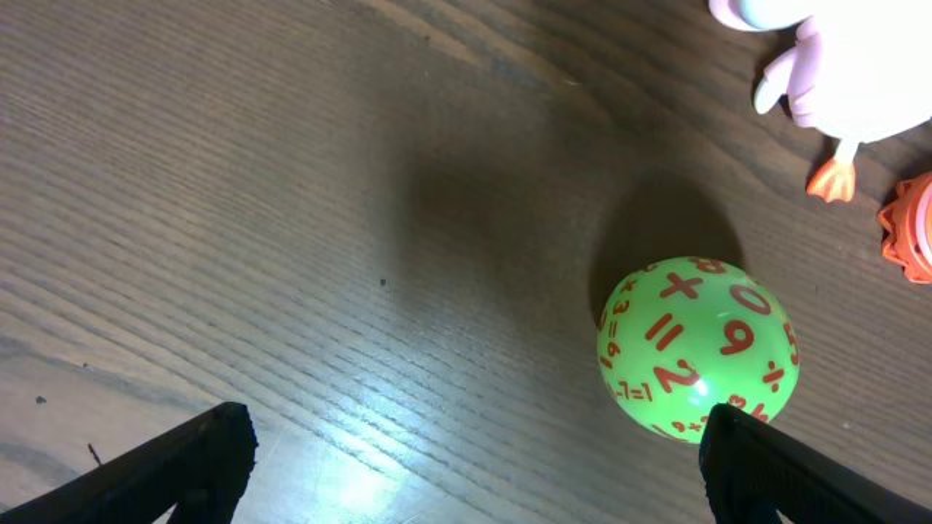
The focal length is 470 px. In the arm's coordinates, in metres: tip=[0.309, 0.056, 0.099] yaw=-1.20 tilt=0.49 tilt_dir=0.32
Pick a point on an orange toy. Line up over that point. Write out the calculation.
Orange toy: at (905, 217)
Where the gripper would land: (460, 348)
Error right in the image ≈ 0.185 m
Error up in the image ≈ 0.057 m
Image right, in the arm's axes = (cos(yaw), sin(yaw)) = (cos(-1.20), sin(-1.20)) = (0.362, -0.932)
Image up, in the arm's axes = (-sin(yaw), cos(yaw)) = (0.932, 0.362)
Move = error right * image right + error up * image up = 0.185 * (0.362, -0.932) + 0.057 * (0.932, 0.362) = (0.120, -0.152) m
New position = tip + move = (0.309, 0.056) + (0.120, -0.152) = (0.429, -0.096) m
Distance to move = sqrt(0.120^2 + (-0.152)^2) = 0.194 m
Lined up before the move (within 0.02 m)? 0.194 >= 0.02, so no
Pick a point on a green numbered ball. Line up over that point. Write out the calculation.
Green numbered ball: at (696, 336)
Where the gripper would land: (460, 348)
Error right in the image ≈ 0.072 m
Error up in the image ≈ 0.013 m
Image right, in the arm's axes = (cos(yaw), sin(yaw)) = (cos(-1.20), sin(-1.20)) = (0.362, -0.932)
Image up, in the arm's axes = (-sin(yaw), cos(yaw)) = (0.932, 0.362)
Move = error right * image right + error up * image up = 0.072 * (0.362, -0.932) + 0.013 * (0.932, 0.362) = (0.038, -0.062) m
New position = tip + move = (0.309, 0.056) + (0.038, -0.062) = (0.347, -0.006) m
Distance to move = sqrt(0.038^2 + (-0.062)^2) = 0.073 m
Lined up before the move (within 0.02 m)? 0.073 >= 0.02, so no
